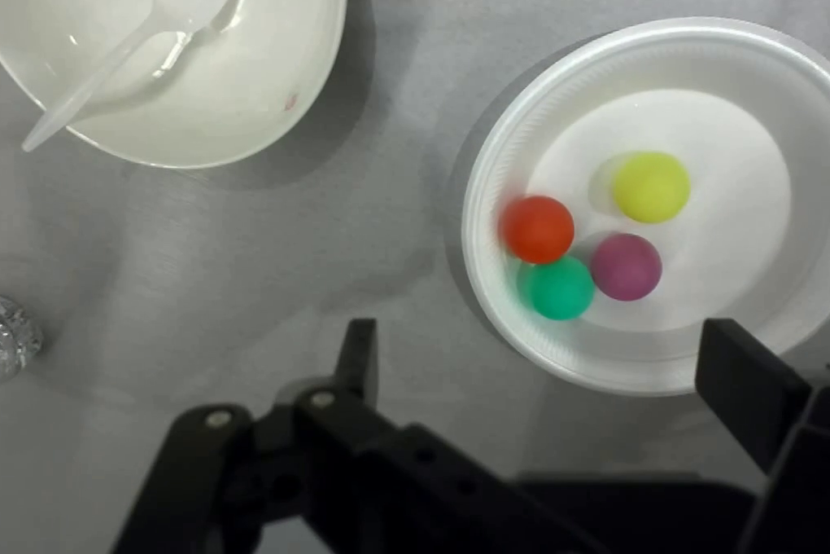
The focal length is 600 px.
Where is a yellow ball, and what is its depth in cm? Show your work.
Location: (650, 182)
Edges: (651, 152), (651, 222)
Span in pixels = 222 - 152 = 70 px
Real span ≈ 3.9 cm
Distance = focal length * real span / span in pixels = 600 * 3.9 / 70 = 33.4 cm
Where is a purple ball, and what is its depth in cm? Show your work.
Location: (625, 259)
Edges: (591, 267), (661, 267)
Span in pixels = 661 - 591 = 70 px
Real span ≈ 3.9 cm
Distance = focal length * real span / span in pixels = 600 * 3.9 / 70 = 33.4 cm
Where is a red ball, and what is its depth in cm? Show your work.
Location: (535, 218)
Edges: (500, 229), (574, 229)
Span in pixels = 574 - 500 = 74 px
Real span ≈ 4.2 cm
Distance = focal length * real span / span in pixels = 600 * 4.2 / 74 = 34.1 cm
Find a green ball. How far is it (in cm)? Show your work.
Location: (556, 286)
Edges: (521, 298), (593, 282)
Span in pixels = sqrt((593 - 521)^2 + (298 - 282)^2) = 74 px
Real span ≈ 4.4 cm
Distance = focal length * real span / span in pixels = 600 * 4.4 / 74 = 35.7 cm
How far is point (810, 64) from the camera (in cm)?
29.2
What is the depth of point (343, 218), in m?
0.382
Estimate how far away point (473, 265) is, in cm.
35.7
